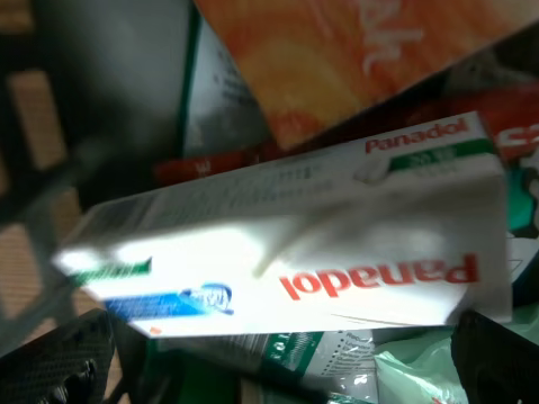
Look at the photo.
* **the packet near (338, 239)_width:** 0.047 meters
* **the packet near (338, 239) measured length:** 0.117 meters
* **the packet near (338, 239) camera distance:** 0.084 meters
